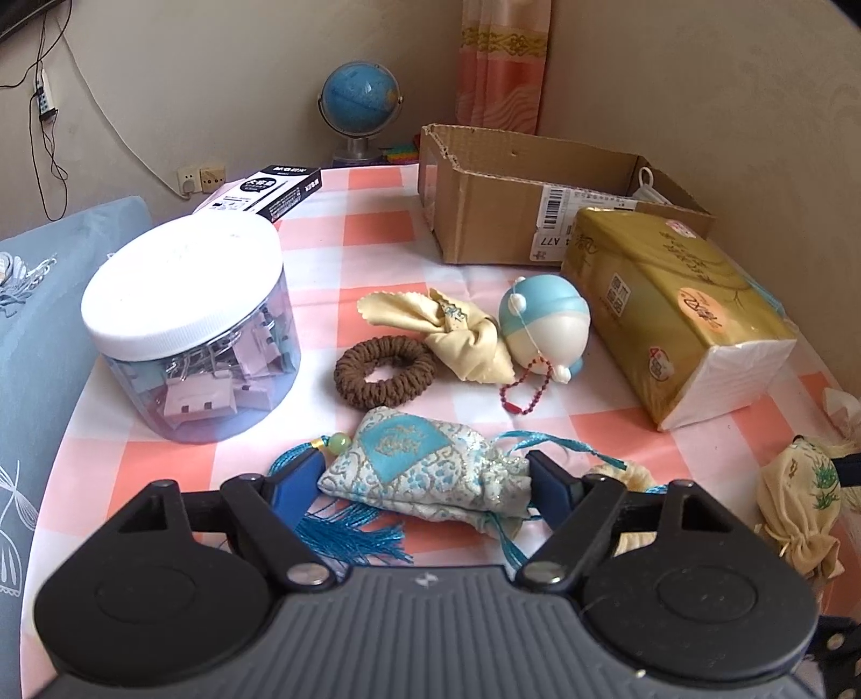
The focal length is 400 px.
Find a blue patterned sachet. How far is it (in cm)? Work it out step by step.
Position in the image: (422, 465)
Edges: (417, 517), (442, 420)
Size in the image = sqrt((442 - 417)^2 + (517 - 420)^2) = 100 px
Actual size ≈ 3.6 cm
Depth = focal length * actual size / size in the image = 400 * 3.6 / 100 = 14.4 cm
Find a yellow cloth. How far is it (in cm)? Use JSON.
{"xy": [463, 334], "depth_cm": 18.6}
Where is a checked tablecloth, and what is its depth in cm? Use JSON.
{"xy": [365, 248], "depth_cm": 28.8}
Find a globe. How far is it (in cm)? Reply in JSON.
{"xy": [360, 102], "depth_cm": 84.0}
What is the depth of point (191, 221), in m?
0.172
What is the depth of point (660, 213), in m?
0.241
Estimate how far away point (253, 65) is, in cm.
84.5
